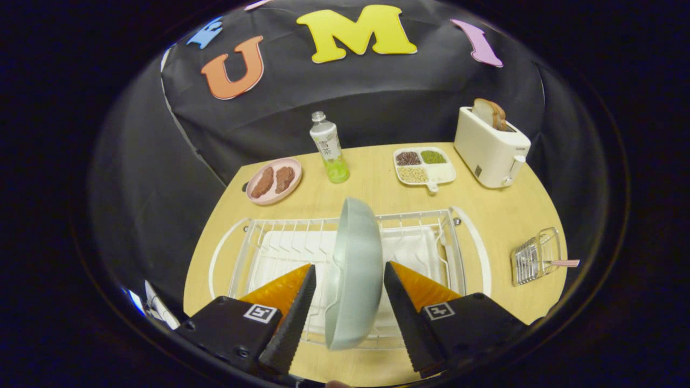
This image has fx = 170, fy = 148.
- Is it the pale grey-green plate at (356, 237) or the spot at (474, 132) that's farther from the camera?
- The spot at (474, 132)
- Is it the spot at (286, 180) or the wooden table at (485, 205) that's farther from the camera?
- The spot at (286, 180)
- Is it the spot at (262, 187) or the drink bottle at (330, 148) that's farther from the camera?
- The spot at (262, 187)
